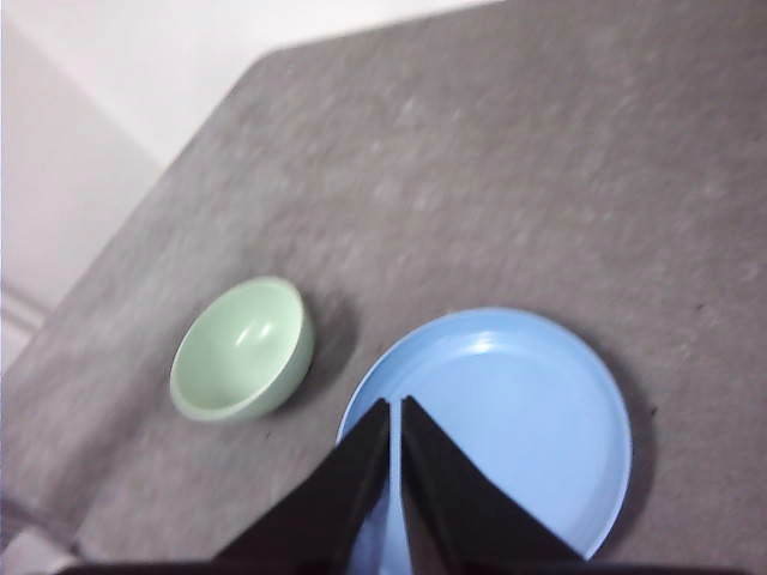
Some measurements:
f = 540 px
Quick check: is the gripper on the right side of the bowl at (242, 347)?
Yes

Given that the bowl at (242, 347) won't move, must the plate at (503, 419) go left or right to reach it?
Left

Suppose the gripper extends 50 cm forward. Do the fingertips end up short of the point level with the plate at (503, 419)?
No

I need the gripper to get closer to the plate at (503, 419). In the image, should it go down or up?
Down

